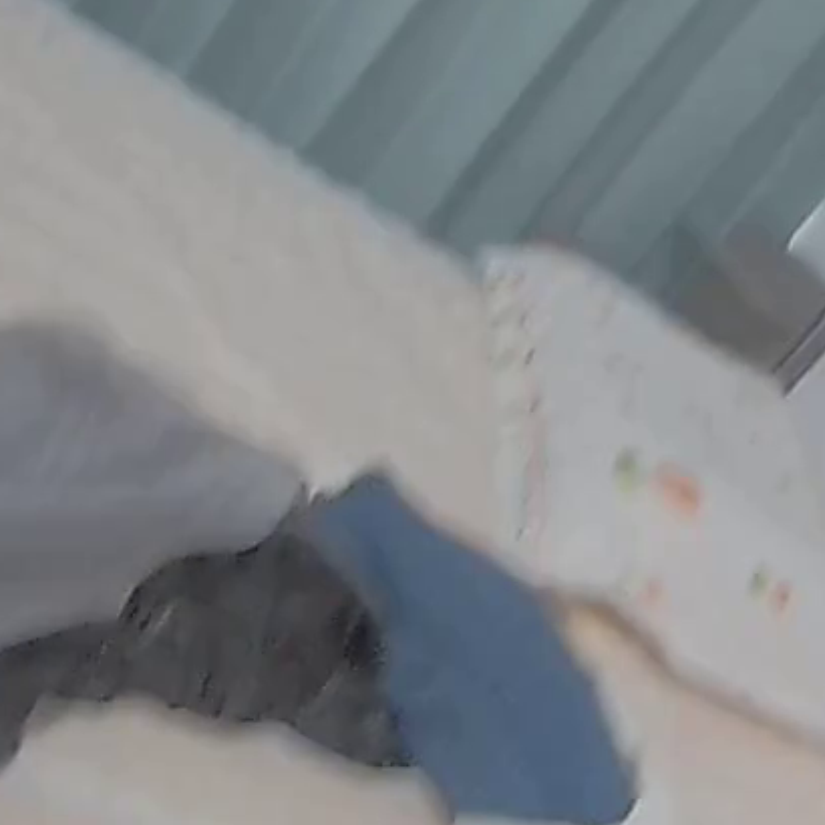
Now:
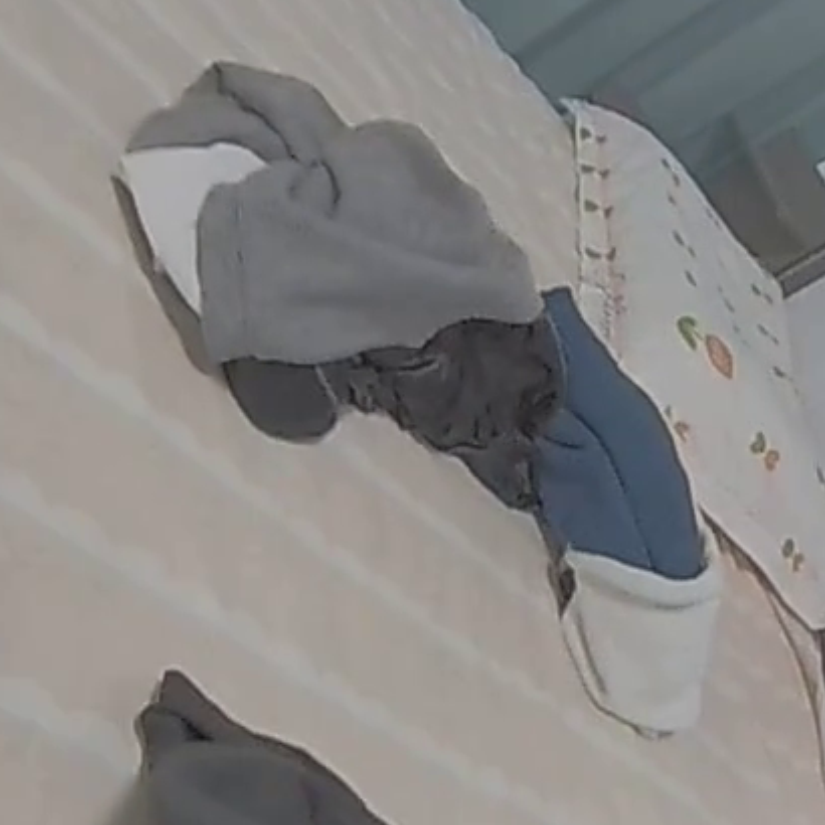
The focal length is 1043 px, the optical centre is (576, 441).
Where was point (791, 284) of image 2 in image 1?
[789, 377]
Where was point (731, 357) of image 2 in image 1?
[697, 485]
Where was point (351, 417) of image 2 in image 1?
[62, 726]
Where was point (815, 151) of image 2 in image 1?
[781, 227]
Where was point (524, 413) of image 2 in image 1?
[347, 649]
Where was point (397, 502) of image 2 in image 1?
out of view
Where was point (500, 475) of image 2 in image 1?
[344, 740]
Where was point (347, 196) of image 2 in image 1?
out of view
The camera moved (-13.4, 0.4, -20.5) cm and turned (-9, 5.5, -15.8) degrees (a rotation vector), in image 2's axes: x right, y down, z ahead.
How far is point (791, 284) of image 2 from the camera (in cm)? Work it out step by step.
Match in image 1: (789, 377)
Lens distortion: small
Corrected for the turn = (789, 377) rotated by (9, -5.5, 15.8) degrees = (722, 261)
Disparity in x = 722 − 791 = -69 px
Pixels from centre = 722 − 576 = 146 px
Depth = (focal length × move right − pixels from centre × move ahead) / disparity = (1043 × (-13.4) − 146 × (-20.5)) / (-69) = (-13976.2 − (-2993)) / (-69) = -10983.2 / (-69) = 159.2 cm
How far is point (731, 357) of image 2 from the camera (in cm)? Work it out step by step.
Match in image 1: (697, 485)
Lens distortion: small
Corrected for the turn = (697, 485) rotated by (9, -5.5, 15.8) degrees = (604, 340)
Disparity in x = 604 − 731 = -127 px
Pixels from centre = 604 − 576 = 28 px
Depth = (focal length × move right − pixels from centre × move ahead) / disparity = (1043 × (-13.4) − 28 × (-20.5)) / (-127) = (-13976.2 − (-574)) / (-127) = -13402.2 / (-127) = 105.5 cm
